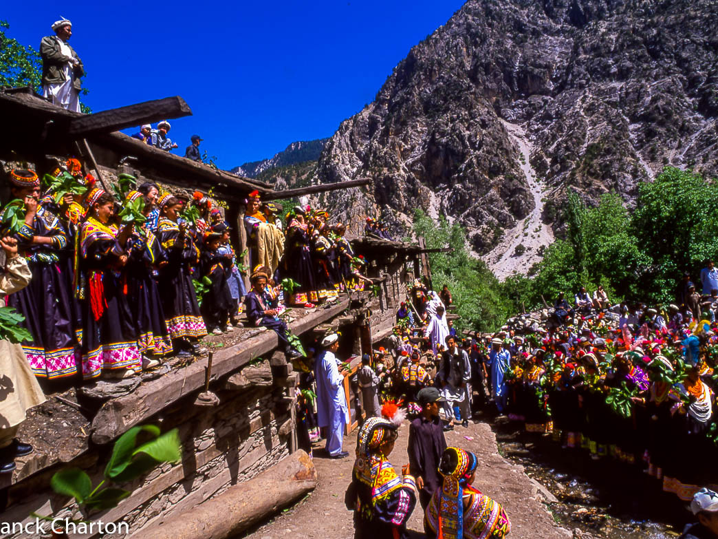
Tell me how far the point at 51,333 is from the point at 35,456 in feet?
3.69

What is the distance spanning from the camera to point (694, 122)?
228 feet

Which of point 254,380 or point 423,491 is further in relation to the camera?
point 254,380

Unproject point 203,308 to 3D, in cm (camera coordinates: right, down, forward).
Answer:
(-218, 54, 657)

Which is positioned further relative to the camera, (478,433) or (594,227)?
(594,227)

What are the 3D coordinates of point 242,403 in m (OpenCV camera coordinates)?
(-1.54, 1.78, 6.20)

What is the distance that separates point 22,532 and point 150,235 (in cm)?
283

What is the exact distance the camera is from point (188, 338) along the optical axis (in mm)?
5551

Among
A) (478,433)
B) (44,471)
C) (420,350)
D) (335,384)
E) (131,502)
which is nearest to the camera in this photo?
(44,471)

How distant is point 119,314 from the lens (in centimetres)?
449

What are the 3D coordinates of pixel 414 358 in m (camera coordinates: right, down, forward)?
(1.47, 2.34, 12.13)

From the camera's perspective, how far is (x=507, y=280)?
157 ft

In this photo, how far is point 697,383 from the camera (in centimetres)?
557

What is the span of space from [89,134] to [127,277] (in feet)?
5.50

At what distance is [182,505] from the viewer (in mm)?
4924

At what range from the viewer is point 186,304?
5.59m

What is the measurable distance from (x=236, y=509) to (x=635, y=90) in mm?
93967

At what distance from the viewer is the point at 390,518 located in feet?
11.5

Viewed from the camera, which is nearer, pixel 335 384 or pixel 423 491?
pixel 423 491

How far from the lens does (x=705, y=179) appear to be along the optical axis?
5931 centimetres

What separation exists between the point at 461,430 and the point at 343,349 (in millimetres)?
3837

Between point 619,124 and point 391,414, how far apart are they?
8759 cm

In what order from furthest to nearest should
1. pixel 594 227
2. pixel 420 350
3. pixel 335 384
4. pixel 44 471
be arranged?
pixel 594 227
pixel 420 350
pixel 335 384
pixel 44 471
